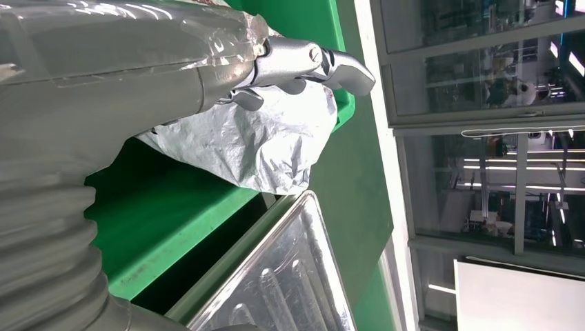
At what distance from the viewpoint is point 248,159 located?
0.19m

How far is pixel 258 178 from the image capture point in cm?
19.2

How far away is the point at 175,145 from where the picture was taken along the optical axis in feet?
0.62

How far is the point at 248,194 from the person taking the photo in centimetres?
20.5

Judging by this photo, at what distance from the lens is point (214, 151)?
7.43 inches
